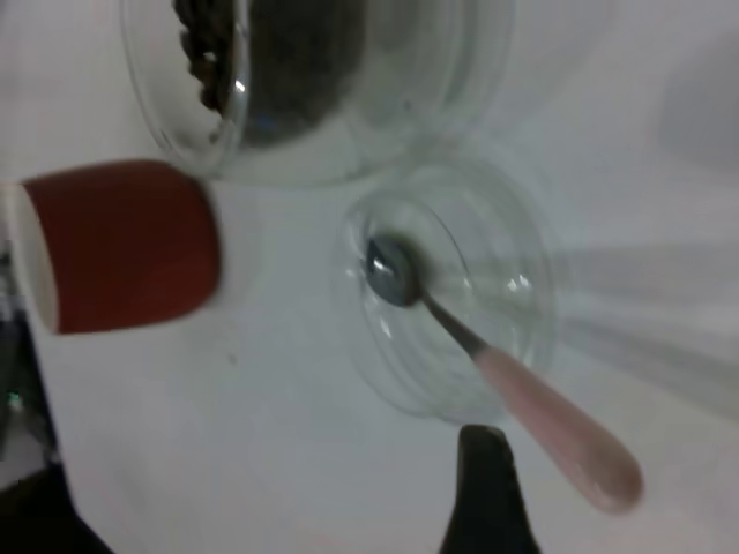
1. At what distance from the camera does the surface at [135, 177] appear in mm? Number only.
386
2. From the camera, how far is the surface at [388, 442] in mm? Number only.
297
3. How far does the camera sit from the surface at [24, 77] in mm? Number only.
697
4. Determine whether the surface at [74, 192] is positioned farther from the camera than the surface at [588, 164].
Yes.
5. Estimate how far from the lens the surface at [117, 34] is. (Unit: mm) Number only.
459
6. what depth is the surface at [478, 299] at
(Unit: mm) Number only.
233
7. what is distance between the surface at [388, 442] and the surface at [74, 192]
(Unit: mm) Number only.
205
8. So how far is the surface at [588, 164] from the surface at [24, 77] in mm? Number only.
665
